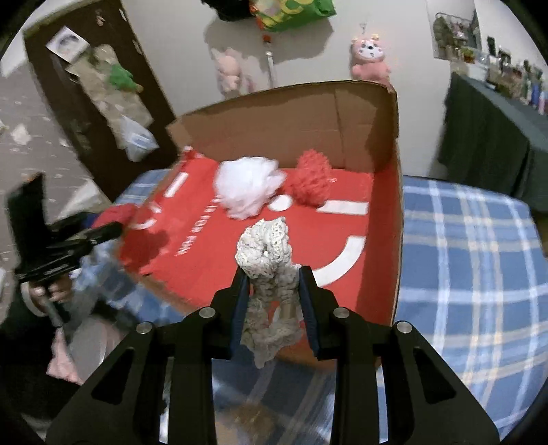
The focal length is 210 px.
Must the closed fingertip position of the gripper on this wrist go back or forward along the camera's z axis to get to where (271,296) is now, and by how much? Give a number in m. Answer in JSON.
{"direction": "back", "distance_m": 0.022}

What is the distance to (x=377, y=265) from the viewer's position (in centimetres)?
18.1

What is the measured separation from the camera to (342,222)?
0.247 metres

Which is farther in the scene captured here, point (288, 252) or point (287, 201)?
point (287, 201)

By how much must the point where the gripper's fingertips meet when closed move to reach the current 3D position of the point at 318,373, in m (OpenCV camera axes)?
(0.039, 0.097, 0.014)

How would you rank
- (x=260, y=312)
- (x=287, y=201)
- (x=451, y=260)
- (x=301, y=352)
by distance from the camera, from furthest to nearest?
(x=287, y=201), (x=451, y=260), (x=301, y=352), (x=260, y=312)

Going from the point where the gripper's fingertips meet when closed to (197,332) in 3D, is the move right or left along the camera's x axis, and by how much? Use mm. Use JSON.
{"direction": "left", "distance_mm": 28}

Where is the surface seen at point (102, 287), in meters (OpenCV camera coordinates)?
(-0.332, 0.136, 0.299)

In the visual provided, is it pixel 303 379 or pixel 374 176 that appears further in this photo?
pixel 374 176

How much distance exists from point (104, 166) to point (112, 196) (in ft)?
0.654

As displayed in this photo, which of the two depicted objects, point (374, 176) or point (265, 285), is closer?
point (265, 285)

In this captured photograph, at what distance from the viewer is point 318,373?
143 millimetres

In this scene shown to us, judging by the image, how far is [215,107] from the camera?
299 mm

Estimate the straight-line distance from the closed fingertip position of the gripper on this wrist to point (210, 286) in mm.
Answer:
139

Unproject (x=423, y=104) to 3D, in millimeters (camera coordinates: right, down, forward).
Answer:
(755, -570, 738)

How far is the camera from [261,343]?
91 millimetres

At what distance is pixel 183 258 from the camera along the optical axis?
0.927ft

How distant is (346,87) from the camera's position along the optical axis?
205 millimetres

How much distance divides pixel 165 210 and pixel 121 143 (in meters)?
1.153

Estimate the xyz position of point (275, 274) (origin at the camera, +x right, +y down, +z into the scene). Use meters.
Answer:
(0.002, 0.029, 0.108)

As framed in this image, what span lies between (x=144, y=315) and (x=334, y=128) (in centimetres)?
36.8

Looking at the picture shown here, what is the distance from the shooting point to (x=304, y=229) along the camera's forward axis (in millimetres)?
257

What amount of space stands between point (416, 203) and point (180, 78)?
1.551 metres

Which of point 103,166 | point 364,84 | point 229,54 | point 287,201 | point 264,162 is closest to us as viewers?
point 364,84

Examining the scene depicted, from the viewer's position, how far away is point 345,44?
27.09 inches

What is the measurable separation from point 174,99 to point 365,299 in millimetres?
1706

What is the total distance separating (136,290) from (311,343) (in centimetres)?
30.1
